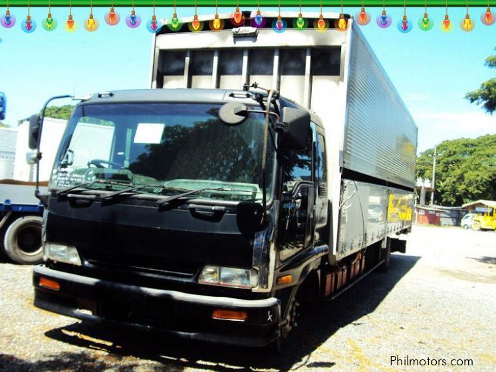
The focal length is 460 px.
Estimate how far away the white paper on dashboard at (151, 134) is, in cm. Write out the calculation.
Edges: (135, 133), (163, 133)
True size ≈ 24.3 cm
Size in the image = 163 − 135 = 28 px
Distance from the camera = focal length × true size ÷ size in the image = 460 × 24.3 ÷ 28 = 399.2 cm
